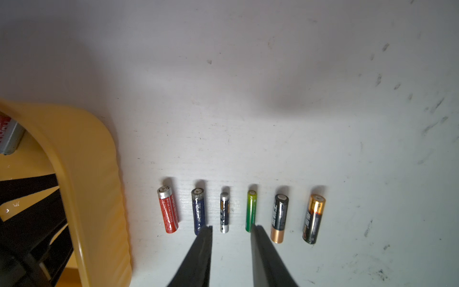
<question>left or right for the red battery at <165, 191></question>
<answer>Left.</answer>
<question>Does the end effector need a leftward or rightward shift to align with the dark blue battery at <198, 191>?</question>
<answer>Left.</answer>
<question>fingertips to the dark blue battery at <198, 191>, forward component along the gripper's axis only?</question>
<answer>Approx. 64 millimetres.</answer>
